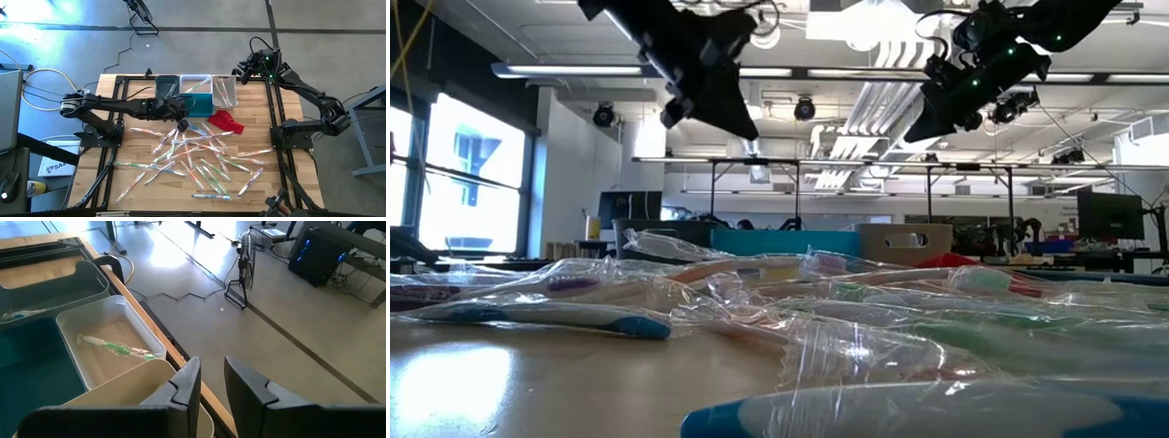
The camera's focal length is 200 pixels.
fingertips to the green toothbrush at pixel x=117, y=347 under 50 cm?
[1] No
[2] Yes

2

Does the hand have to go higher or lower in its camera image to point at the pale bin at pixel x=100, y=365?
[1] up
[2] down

2

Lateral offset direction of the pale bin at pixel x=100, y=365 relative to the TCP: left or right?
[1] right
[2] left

2

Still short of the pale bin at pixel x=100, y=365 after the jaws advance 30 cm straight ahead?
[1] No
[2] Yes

1

